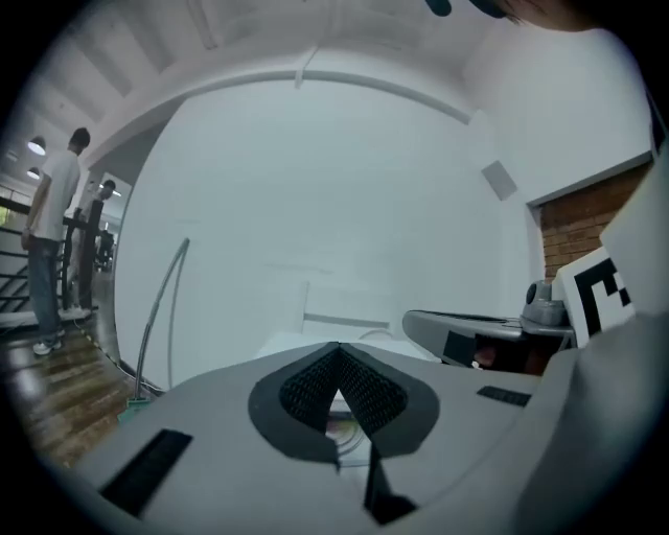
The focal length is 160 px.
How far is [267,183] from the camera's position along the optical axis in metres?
0.580

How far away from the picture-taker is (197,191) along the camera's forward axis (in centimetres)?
55.5

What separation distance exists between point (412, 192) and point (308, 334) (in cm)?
71.8

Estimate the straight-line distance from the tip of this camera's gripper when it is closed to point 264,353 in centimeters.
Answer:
30.7

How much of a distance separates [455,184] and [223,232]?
111.5cm

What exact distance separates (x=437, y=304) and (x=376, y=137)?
32.60 inches

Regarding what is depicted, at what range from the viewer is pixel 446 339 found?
101mm

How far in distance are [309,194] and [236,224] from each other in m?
0.318

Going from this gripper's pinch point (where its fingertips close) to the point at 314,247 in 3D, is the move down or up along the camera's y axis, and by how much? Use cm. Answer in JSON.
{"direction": "up", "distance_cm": 12.4}

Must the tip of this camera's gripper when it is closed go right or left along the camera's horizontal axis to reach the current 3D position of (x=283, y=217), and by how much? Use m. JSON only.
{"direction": "left", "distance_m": 0.213}

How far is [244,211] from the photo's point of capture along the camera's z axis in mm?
566

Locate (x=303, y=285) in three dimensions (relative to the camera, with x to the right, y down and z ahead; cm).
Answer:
(-12.0, 7.0, 55.4)

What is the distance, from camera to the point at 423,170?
63.8 cm

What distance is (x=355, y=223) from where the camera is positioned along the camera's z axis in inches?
23.30

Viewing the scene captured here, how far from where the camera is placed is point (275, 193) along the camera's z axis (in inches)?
22.81

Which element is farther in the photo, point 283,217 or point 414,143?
point 414,143

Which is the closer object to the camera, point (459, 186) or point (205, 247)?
point (205, 247)

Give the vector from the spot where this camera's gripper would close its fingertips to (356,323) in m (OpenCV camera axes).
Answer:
(0.062, 0.149, 0.426)

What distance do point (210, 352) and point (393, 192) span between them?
1028 mm

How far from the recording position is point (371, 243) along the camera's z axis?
0.590m

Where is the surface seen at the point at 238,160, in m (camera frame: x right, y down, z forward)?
(-0.454, -0.490, 0.578)

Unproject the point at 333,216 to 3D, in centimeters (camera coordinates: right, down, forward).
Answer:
(-1.2, -19.0, 58.8)

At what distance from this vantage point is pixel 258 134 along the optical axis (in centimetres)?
59.3

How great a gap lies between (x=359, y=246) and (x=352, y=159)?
1.297ft
